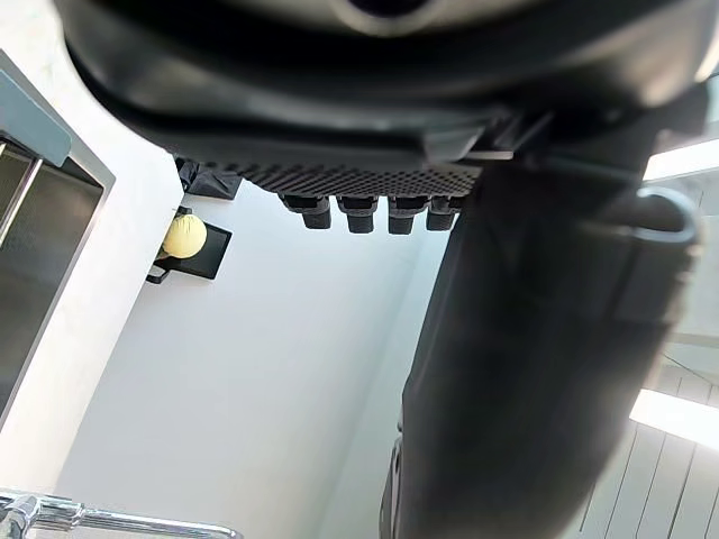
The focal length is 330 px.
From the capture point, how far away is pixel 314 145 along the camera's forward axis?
52mm

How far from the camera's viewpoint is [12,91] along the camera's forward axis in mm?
218

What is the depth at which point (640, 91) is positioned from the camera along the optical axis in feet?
0.133

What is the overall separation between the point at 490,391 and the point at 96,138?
50.6cm

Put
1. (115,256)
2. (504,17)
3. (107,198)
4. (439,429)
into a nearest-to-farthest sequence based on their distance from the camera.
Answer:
1. (504,17)
2. (439,429)
3. (107,198)
4. (115,256)

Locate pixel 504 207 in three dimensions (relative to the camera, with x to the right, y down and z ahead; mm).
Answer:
(19, -12, 49)

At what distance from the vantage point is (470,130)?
0.047 metres

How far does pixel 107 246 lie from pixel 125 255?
5.93 inches

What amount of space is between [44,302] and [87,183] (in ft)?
0.541

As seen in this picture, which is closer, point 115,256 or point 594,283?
point 594,283

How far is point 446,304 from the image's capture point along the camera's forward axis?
0.059 m

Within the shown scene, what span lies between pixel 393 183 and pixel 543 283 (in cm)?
3.6

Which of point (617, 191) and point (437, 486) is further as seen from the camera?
point (437, 486)

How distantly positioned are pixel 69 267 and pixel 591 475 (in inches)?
23.22

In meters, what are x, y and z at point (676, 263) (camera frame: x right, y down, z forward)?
(0.038, -0.003, 0.042)

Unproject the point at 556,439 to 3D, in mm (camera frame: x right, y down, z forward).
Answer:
(29, 24, 53)

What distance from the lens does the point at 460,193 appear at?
7.6 cm

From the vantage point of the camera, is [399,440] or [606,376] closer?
[606,376]

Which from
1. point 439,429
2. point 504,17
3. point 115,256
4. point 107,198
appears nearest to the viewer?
point 504,17

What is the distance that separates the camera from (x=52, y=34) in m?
0.236

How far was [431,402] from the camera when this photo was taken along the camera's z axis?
63 mm

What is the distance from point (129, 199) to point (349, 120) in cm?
71.1

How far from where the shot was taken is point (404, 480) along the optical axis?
0.238 feet
